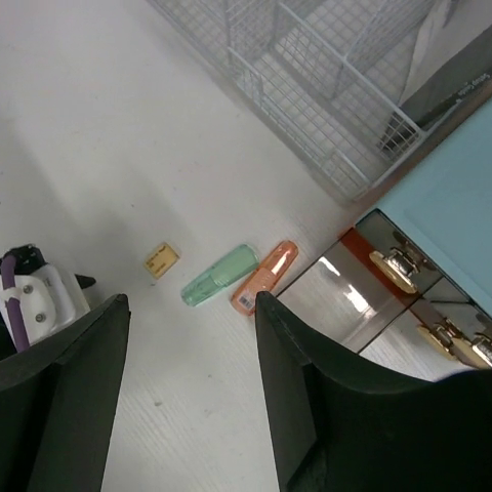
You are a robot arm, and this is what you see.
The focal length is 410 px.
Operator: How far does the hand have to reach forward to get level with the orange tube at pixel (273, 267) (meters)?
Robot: ~0.161 m
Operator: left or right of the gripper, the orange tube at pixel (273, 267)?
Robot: Right
